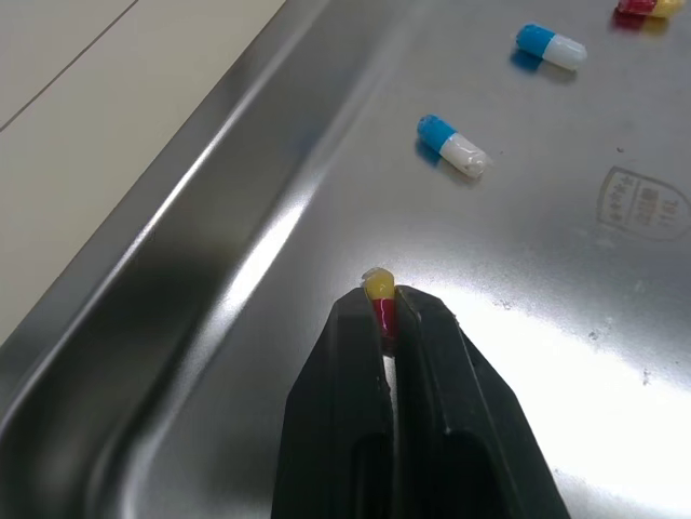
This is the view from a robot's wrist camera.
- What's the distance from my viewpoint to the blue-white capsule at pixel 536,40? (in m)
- about 0.133 meters
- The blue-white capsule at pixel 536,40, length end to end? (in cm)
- about 2.2 centimeters
